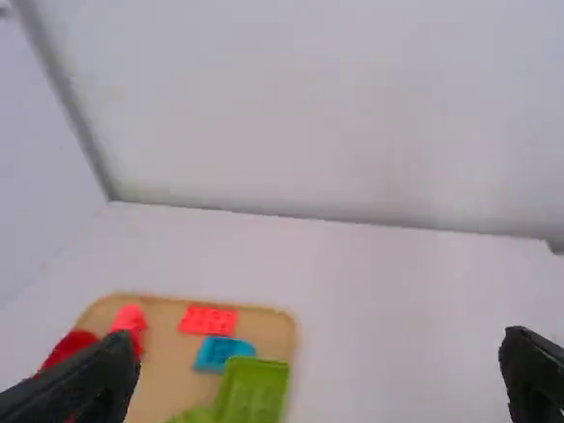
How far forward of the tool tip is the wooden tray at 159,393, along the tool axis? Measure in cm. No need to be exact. 20 centimetres
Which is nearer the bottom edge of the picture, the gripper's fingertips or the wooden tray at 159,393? the wooden tray at 159,393
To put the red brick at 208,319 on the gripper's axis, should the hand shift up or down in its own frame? down
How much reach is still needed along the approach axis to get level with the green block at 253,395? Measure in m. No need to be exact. 0.18 metres
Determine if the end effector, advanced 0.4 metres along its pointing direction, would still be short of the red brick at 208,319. no
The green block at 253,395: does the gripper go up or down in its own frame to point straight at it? down
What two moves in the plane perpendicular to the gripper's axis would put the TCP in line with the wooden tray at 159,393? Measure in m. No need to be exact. left by 0.16 metres / down by 0.27 metres
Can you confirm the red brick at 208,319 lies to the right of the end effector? no
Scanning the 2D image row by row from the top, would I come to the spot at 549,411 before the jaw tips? no
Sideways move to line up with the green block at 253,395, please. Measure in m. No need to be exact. left by 0.06 metres
